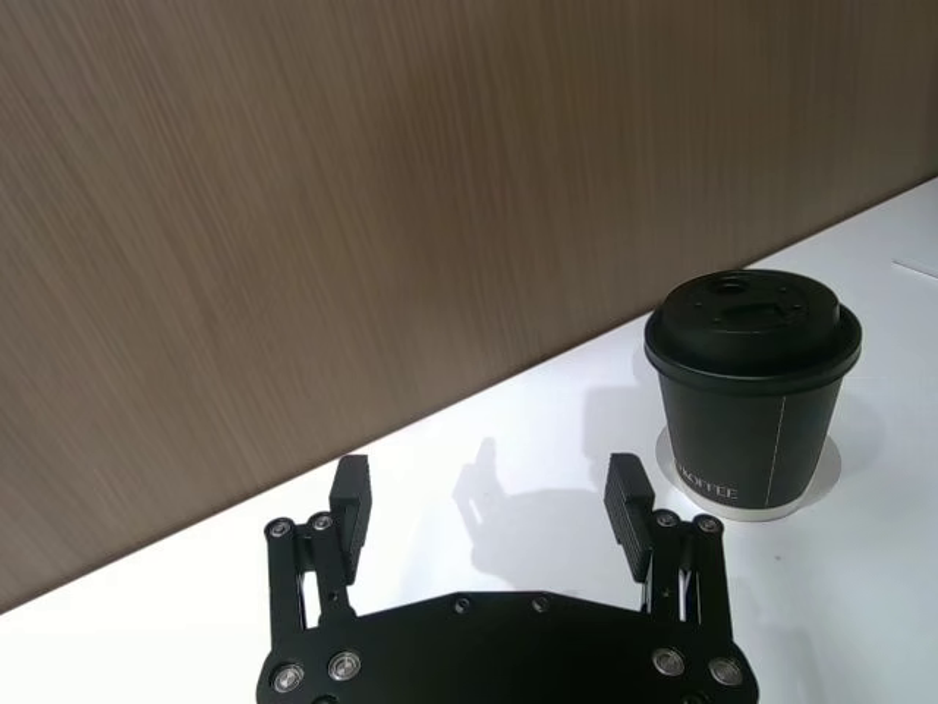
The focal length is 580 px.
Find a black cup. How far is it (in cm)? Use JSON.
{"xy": [751, 348], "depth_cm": 22.6}
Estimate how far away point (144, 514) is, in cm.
35.5
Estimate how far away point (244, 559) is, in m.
0.32
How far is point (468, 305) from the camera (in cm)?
40.6
